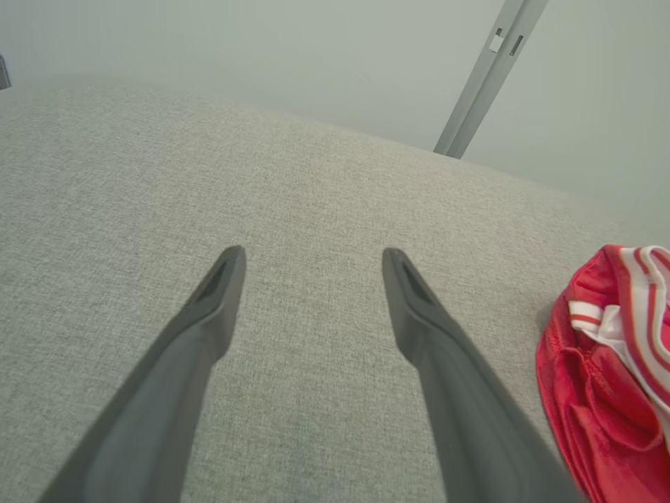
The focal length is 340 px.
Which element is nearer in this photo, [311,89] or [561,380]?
[561,380]

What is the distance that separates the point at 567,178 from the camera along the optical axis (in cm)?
80.5

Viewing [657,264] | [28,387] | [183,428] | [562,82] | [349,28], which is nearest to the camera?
[183,428]

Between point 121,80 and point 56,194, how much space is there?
0.244 metres

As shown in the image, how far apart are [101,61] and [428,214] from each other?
768 mm

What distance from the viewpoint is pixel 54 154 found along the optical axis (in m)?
0.233

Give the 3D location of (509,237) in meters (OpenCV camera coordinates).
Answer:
(0.151, -0.012, 0.306)

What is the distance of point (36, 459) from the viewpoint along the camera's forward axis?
4.65 inches

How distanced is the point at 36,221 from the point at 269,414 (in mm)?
179

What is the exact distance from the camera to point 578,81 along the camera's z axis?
2.204 ft

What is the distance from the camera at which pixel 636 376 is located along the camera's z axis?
0.173 m

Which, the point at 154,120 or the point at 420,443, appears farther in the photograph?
the point at 154,120

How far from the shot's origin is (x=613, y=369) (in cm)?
17.9

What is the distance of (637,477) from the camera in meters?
0.166

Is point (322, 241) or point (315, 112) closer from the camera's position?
point (322, 241)

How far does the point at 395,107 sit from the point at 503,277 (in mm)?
544

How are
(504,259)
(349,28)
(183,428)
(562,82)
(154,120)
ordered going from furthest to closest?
(562,82), (349,28), (154,120), (504,259), (183,428)

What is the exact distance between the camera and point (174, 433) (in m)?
0.061

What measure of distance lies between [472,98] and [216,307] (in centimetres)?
75.6

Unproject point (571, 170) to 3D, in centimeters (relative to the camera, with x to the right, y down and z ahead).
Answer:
(53.2, -18.2, 79.1)

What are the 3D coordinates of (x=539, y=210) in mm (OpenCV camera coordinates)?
(213, -43, 369)

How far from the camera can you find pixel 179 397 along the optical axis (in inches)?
2.52

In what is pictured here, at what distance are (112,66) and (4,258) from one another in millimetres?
690
